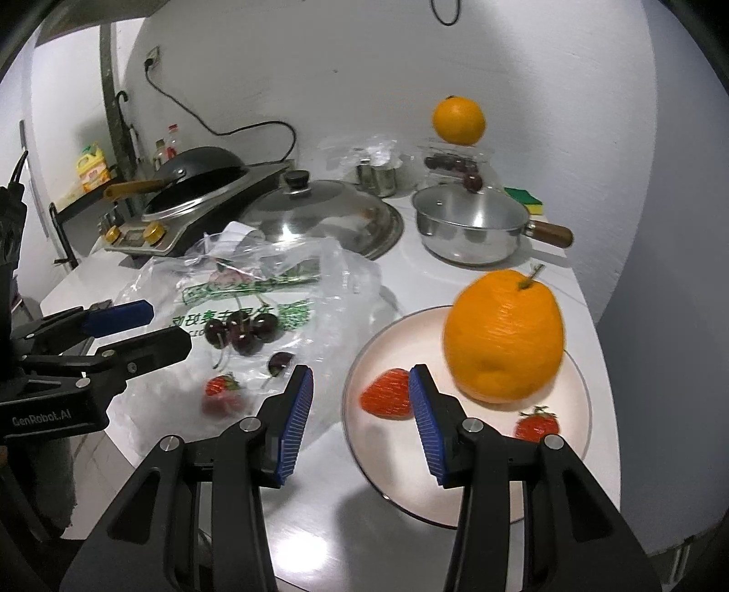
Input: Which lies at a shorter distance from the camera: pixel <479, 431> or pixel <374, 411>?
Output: pixel <479, 431>
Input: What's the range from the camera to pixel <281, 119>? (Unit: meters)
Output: 0.608 m
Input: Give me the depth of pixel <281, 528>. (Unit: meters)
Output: 0.136 m
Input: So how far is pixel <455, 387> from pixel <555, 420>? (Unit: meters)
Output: 0.085 m
